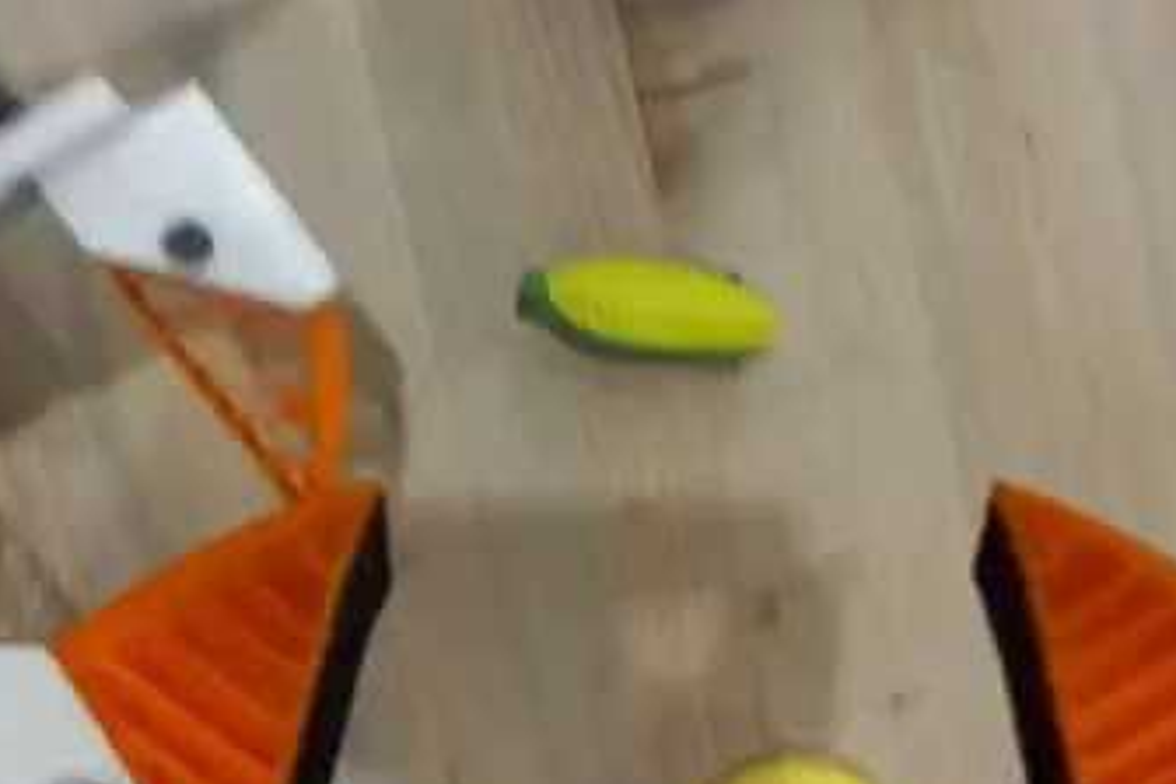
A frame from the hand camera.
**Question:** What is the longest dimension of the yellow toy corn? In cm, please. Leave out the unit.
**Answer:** 8.9

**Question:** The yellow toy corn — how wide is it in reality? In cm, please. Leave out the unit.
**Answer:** 3.3

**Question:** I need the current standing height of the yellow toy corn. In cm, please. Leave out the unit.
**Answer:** 3.2

